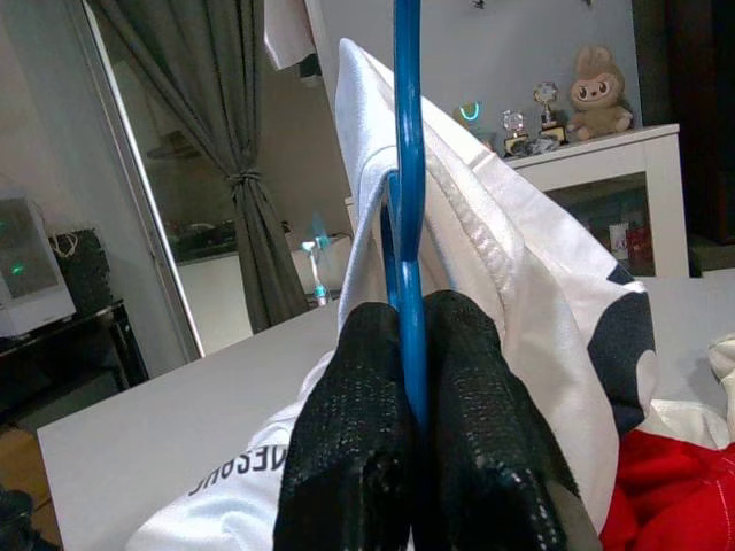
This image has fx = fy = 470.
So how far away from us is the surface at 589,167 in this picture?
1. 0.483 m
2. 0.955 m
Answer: 2
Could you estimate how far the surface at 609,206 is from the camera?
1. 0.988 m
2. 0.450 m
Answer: 1
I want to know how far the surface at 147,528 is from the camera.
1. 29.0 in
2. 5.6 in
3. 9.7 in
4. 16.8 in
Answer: 3
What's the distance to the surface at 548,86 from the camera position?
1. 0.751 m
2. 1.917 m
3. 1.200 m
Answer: 3
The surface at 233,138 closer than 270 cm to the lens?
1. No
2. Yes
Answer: 2
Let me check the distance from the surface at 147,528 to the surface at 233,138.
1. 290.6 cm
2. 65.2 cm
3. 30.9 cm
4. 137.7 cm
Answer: 4
